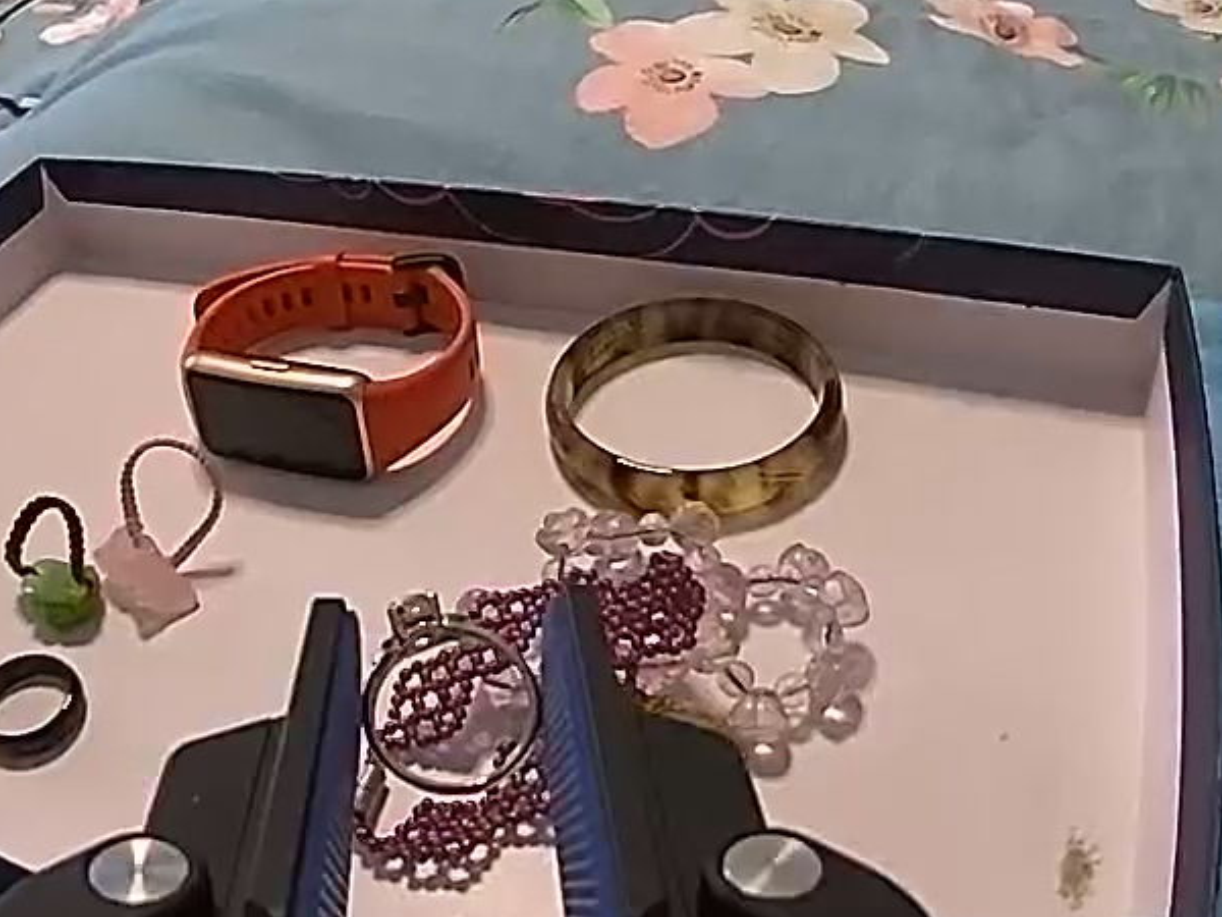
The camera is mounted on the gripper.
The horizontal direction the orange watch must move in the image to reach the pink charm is left.
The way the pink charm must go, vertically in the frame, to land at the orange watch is up.
